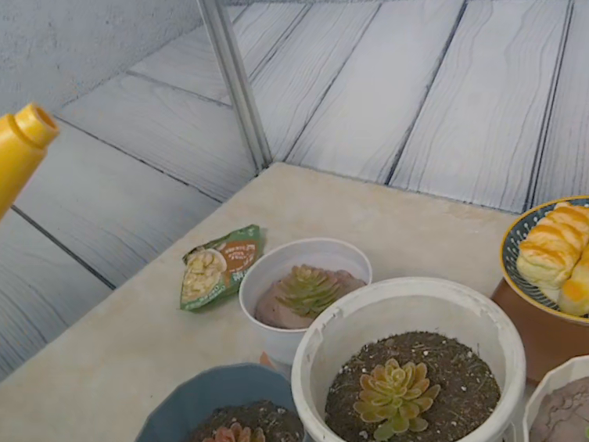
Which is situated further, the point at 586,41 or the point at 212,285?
the point at 212,285

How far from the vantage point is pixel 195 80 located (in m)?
0.894

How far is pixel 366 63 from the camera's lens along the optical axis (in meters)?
0.771

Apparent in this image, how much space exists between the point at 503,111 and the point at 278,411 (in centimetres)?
44.9

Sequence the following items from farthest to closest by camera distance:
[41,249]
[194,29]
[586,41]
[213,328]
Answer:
[194,29], [41,249], [213,328], [586,41]

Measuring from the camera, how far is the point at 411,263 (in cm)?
65.2

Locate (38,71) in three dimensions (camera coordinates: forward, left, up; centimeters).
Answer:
(73.4, 32.8, 17.6)

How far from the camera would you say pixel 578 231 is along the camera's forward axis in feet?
1.741

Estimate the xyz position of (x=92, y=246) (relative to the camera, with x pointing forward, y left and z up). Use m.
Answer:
(0.810, 0.296, -0.040)

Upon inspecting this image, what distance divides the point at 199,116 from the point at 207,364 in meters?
0.435

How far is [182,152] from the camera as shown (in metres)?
0.894

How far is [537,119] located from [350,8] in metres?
0.297

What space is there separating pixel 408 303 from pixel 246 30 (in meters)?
0.614

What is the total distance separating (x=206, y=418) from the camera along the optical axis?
43.7 centimetres

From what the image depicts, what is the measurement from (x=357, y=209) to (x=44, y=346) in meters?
0.461

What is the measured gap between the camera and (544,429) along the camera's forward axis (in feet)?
1.057

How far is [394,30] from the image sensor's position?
28.22 inches

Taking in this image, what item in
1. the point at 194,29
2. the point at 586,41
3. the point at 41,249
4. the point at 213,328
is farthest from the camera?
the point at 194,29

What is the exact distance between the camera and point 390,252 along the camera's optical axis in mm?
683

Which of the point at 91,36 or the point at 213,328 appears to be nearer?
the point at 213,328

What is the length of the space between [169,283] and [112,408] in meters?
0.200

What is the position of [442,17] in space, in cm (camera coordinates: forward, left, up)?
(66.3, -18.7, 23.2)

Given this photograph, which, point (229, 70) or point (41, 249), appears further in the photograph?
point (229, 70)
